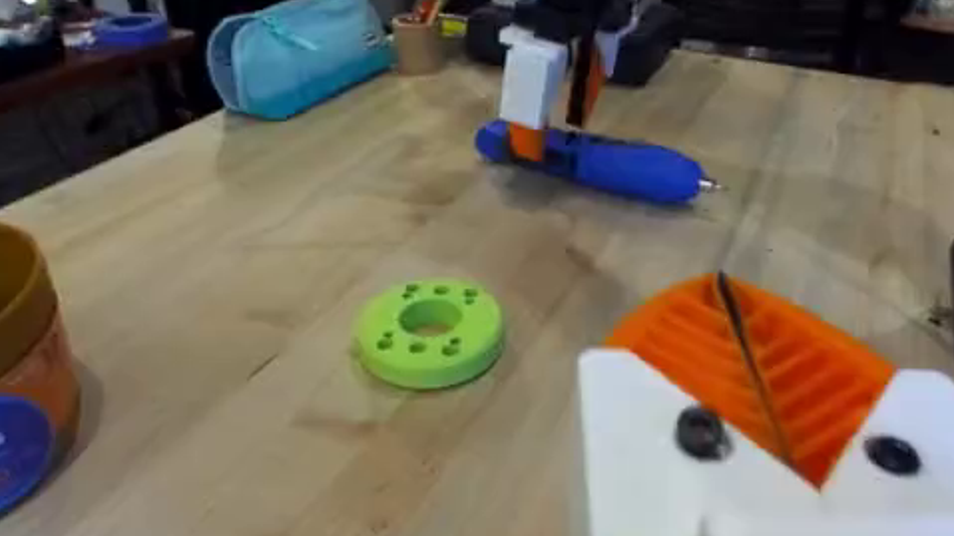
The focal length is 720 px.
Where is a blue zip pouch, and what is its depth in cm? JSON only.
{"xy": [295, 50], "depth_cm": 75.7}
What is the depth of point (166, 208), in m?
0.59
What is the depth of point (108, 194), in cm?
61.5
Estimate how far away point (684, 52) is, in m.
0.98
